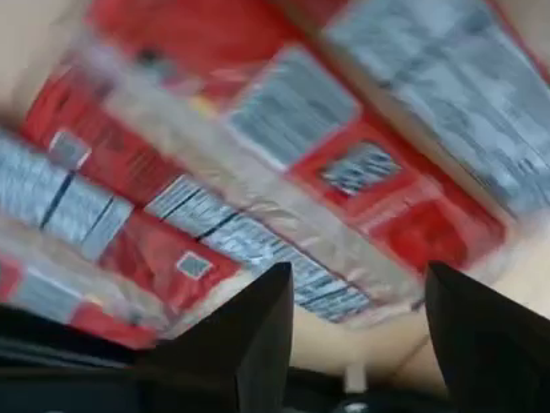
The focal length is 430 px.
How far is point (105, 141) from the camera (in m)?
0.150
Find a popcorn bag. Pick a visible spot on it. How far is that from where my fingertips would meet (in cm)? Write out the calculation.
Where the fingertips would meet: at (365, 277), depth: about 10.9 cm
Popcorn bag: at (268, 180), depth: about 15.8 cm
Ahead = object depth - fingertip depth = 15.8 - 10.9 = 4.9 cm
Right of the fingertips: about -3.1 cm
Down from the fingertips: about -2.7 cm
Straight-line distance = sqrt(ahead^2 + right^2 + down^2) = sqrt(4.9^2 + (-3.1)^2 + (-2.7)^2) = 6.4 cm
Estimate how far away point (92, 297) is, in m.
0.209
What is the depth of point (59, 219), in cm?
17.7
